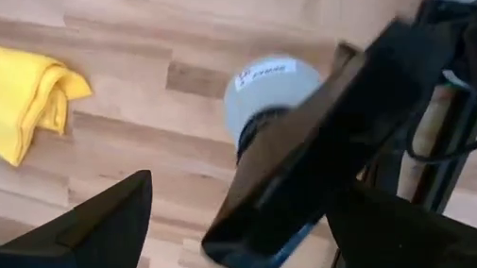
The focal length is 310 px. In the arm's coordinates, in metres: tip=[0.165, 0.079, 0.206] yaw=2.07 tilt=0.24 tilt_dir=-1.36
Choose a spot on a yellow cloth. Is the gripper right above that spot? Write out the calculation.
Yellow cloth: at (0, 89)
Going straight down, the gripper lands at: (241, 184)
Gap right in the image ≈ -0.302 m
Gap up in the image ≈ -0.005 m, after correcting for the viewing angle (in raw pixels, the point is above the landing spot)
Image right, in the arm's axes = (cos(yaw), sin(yaw)) = (cos(2.07), sin(2.07)) = (-0.479, 0.878)
Image up, in the arm's axes = (-sin(yaw), cos(yaw)) = (-0.878, -0.479)
Move = gap right × image right + gap up × image up = -0.302 × (-0.479, 0.878) + (-0.005) × (-0.878, -0.479) = (0.149, -0.263) m
New position = tip + move = (0.165, 0.079) + (0.149, -0.263) = (0.314, -0.184) m
Distance to move = √(0.149² + (-0.263)²) = 0.302 m
Lined up (within 0.02 m)? 0.302 ≥ 0.02, so no
